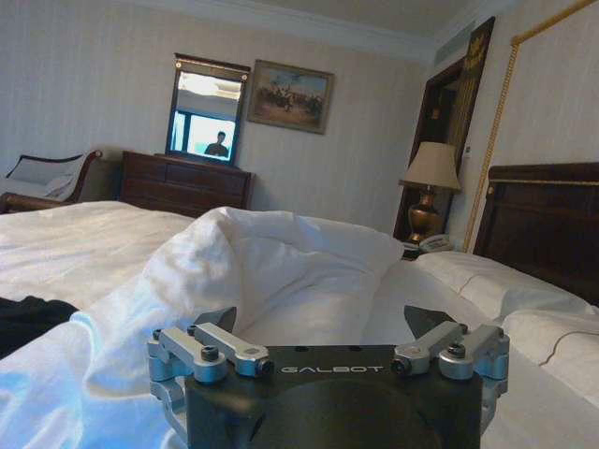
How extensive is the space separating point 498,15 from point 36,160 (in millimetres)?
4218

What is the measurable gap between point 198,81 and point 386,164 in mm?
2065

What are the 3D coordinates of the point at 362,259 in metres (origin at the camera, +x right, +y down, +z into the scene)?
(0.178, 0.087, 1.046)

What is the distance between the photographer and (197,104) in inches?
145.14

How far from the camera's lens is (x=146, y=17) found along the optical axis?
3575 mm

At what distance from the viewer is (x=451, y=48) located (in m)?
3.266

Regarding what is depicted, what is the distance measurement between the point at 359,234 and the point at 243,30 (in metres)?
3.288

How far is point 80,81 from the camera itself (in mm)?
3644

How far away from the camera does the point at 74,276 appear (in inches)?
33.44

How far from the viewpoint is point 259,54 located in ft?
12.011

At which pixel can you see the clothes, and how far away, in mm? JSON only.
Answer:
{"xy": [28, 319], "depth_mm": 620}

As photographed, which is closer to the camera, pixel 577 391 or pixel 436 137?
pixel 577 391

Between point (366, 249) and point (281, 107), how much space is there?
295.2 centimetres

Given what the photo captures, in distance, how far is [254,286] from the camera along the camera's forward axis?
624 millimetres

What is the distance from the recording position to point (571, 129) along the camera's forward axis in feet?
5.480

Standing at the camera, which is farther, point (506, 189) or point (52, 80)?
point (52, 80)

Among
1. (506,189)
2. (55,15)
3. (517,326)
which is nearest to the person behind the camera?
(517,326)

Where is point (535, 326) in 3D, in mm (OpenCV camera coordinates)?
(646, 269, 1002)
